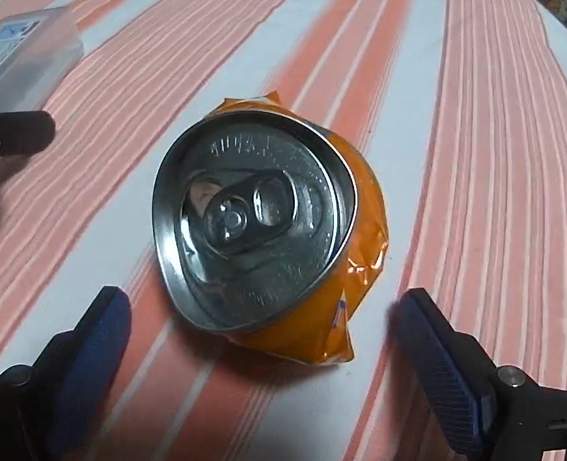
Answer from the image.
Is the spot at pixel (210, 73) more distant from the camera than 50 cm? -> No
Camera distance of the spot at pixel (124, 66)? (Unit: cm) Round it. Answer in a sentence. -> The spot at pixel (124, 66) has a depth from the camera of 19 cm.
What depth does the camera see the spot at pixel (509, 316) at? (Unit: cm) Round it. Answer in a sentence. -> The camera sees the spot at pixel (509, 316) at a depth of 12 cm.
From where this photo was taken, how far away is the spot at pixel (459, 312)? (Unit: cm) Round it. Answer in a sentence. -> The depth of the spot at pixel (459, 312) is 12 cm.
